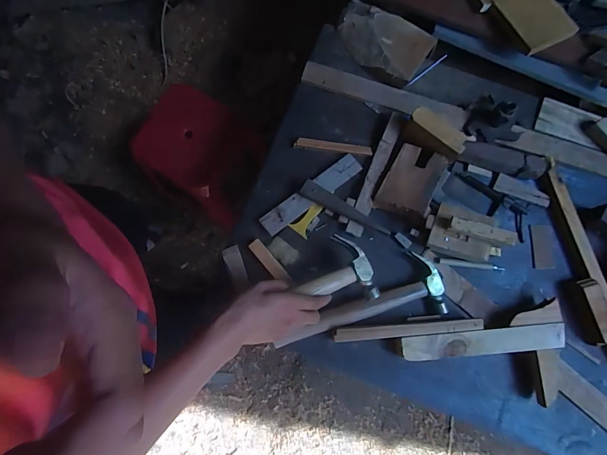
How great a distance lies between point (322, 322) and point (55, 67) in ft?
5.583

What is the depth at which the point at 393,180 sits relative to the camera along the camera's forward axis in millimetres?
672

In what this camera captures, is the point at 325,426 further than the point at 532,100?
Yes

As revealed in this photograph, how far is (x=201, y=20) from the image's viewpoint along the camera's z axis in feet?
4.774

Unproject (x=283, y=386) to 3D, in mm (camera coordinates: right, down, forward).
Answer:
(-76, 603, 1337)

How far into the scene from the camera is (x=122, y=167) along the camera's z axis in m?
1.435

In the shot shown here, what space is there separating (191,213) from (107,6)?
106.9 cm

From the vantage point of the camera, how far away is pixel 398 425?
1.348 metres

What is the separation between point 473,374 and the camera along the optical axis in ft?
2.084

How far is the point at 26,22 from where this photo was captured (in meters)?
1.598

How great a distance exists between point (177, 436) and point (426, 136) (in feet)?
4.468

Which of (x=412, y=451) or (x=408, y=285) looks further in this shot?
(x=412, y=451)

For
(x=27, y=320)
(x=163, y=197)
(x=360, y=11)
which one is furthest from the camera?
(x=163, y=197)

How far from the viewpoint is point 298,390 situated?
1.332 metres

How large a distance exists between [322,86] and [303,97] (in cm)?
4.9

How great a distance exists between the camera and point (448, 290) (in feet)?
2.146

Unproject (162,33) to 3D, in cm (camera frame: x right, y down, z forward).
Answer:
(-60.1, -82.9, 150.5)

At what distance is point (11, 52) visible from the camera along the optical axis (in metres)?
1.530

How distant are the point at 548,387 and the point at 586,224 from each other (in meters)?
0.335

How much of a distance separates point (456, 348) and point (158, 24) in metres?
1.707

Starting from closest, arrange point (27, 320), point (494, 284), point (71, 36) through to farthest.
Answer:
point (27, 320)
point (494, 284)
point (71, 36)

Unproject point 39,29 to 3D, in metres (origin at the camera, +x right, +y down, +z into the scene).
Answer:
(-1.192, -0.897, 1.595)

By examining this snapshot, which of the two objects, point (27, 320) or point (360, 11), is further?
point (360, 11)
